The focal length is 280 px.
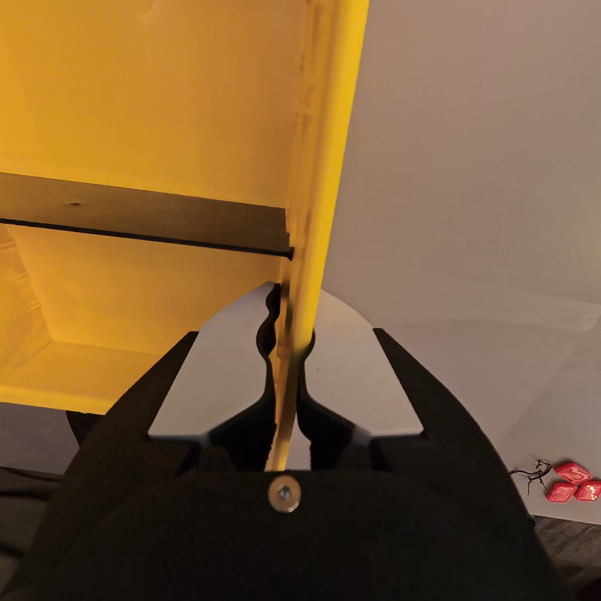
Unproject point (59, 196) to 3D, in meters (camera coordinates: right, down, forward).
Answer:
(-0.123, -0.052, 0.135)

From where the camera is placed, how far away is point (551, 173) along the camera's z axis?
156mm

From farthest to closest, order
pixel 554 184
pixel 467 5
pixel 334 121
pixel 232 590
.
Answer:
pixel 554 184 → pixel 467 5 → pixel 334 121 → pixel 232 590

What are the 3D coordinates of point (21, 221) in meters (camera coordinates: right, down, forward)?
(-0.116, -0.033, 0.109)

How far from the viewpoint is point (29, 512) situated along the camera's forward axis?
0.355 meters

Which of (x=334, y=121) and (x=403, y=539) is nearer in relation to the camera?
(x=403, y=539)

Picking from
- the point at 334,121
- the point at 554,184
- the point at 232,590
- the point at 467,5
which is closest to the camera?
the point at 232,590

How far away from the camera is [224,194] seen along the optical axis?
16.1cm

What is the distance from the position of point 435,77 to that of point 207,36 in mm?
110

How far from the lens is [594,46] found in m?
0.131

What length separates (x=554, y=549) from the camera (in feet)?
6.206

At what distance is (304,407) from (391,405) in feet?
0.073

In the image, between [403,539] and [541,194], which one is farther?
[541,194]

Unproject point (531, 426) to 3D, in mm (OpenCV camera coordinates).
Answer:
(237, 130, 295)

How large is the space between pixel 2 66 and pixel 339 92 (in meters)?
0.188

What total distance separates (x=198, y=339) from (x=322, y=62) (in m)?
0.086

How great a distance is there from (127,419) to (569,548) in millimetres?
3013

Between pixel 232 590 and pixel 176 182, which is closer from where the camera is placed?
pixel 232 590

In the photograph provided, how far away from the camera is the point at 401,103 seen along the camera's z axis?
0.141 m

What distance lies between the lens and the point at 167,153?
0.151 meters

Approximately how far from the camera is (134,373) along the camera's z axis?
0.666ft

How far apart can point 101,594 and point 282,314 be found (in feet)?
0.342

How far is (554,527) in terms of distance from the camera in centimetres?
176.3
